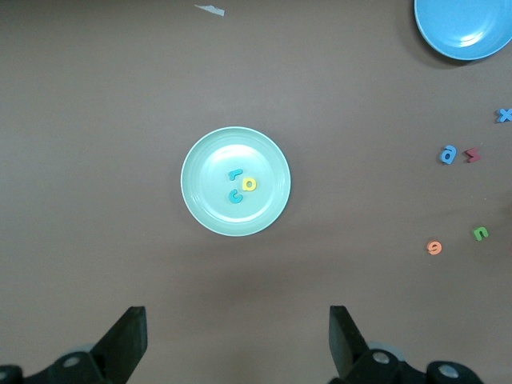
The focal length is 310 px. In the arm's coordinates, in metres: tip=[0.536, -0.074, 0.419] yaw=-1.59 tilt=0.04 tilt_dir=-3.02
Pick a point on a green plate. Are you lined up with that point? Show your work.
Green plate: pixel (235, 171)
Going straight down, the gripper lands at: (251, 199)
Gap right in the picture ≈ -0.029 m
Gap up in the picture ≈ 0.053 m
Picture right, in the arm's axes = (cos(yaw), sin(yaw)) = (cos(-1.59), sin(-1.59)) = (-0.019, -1.000)
Picture up, in the arm's axes = (-sin(yaw), cos(yaw)) = (1.000, -0.019)
Move = gap right · picture right + gap up · picture up = -0.029 · (-0.019, -1.000) + 0.053 · (1.000, -0.019) = (0.054, 0.028) m
Target = tip + move = (0.536, -0.074) + (0.054, 0.028) = (0.590, -0.046) m
Length of the move = √(0.054² + 0.028²) = 0.061 m
Lined up (within 0.02 m)? 0.061 ≥ 0.02, so no
